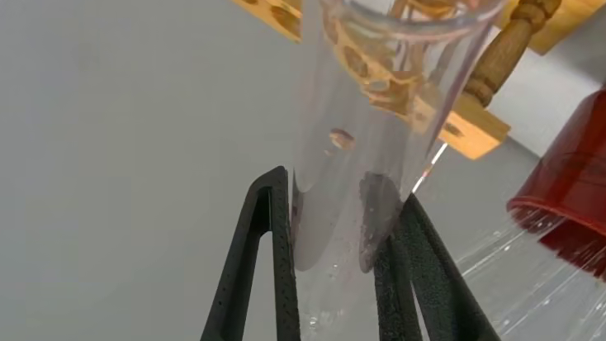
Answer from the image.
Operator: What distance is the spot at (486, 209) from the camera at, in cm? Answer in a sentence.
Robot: Measured from the camera, the spot at (486, 209) is 43 cm away.
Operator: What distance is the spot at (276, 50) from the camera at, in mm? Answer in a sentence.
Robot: From where the picture was taken, the spot at (276, 50) is about 447 mm away.
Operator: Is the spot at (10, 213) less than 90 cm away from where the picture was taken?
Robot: Yes
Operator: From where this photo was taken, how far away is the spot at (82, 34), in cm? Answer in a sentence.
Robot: From the viewpoint of this photo, the spot at (82, 34) is 45 cm away.
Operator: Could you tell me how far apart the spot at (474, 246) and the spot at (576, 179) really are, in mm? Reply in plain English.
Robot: Straight-line distance, the spot at (474, 246) to the spot at (576, 179): 209 mm.
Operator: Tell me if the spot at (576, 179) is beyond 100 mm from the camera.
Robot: Yes
